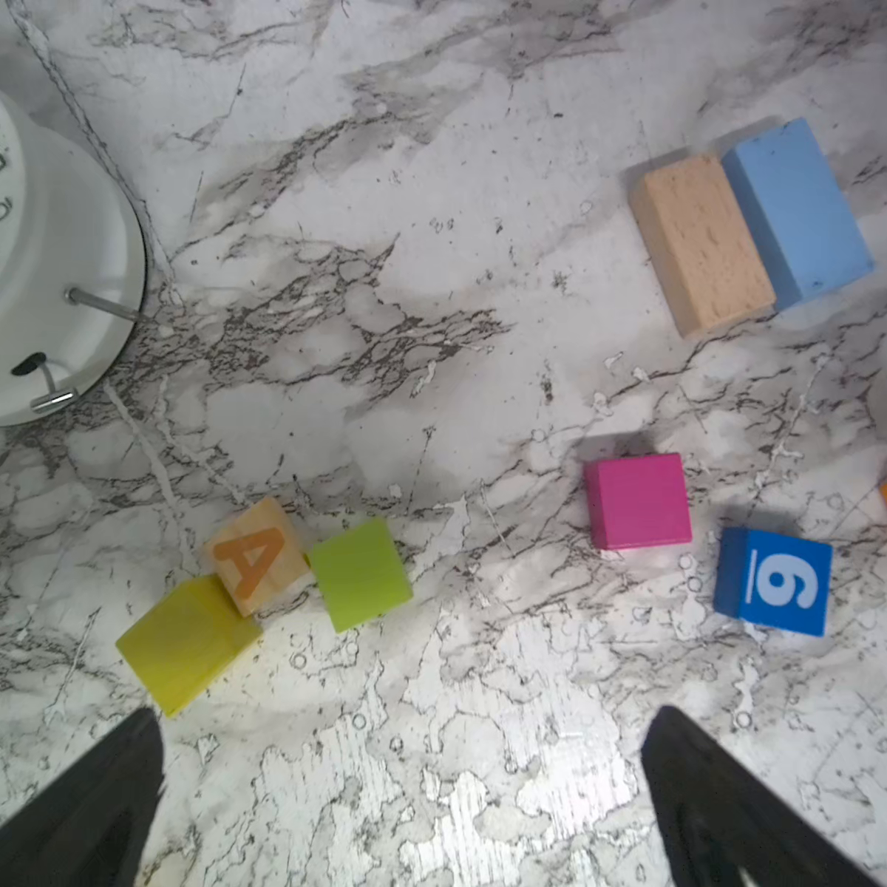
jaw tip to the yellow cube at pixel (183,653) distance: 10 cm
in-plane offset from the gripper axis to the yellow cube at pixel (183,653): left: 7 cm, then down: 4 cm
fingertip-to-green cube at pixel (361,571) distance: 8 cm
